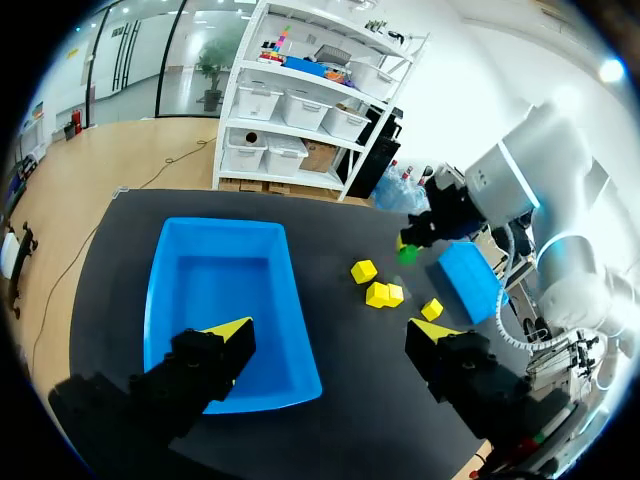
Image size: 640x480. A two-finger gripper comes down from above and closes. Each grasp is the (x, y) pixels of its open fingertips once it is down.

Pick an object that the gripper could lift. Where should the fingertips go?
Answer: [[361, 295], [401, 304]]

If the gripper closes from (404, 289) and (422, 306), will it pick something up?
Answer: No

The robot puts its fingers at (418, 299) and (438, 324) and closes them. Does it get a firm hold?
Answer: Yes

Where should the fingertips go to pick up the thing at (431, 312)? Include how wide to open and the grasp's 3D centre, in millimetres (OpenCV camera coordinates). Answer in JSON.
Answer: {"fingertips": [[420, 303], [436, 319]], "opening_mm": 53, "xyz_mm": [205, 139, 388]}

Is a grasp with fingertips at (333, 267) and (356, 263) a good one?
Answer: No

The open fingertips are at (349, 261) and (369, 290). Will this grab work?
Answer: No

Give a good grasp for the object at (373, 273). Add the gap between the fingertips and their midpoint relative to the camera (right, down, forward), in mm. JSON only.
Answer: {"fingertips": [[350, 262], [361, 289]], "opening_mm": 58, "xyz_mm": [47, 56, 376]}

